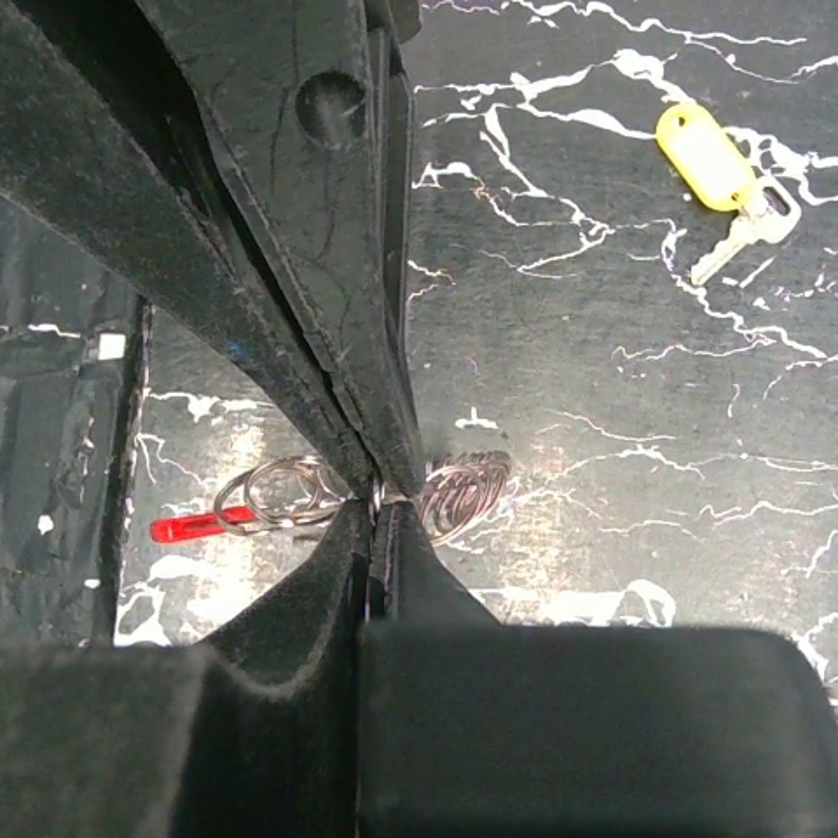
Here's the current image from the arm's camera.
the yellow tag near (695, 144) left/right of gripper: right
the yellow tag near (695, 144) distance from viewpoint: 0.298 meters
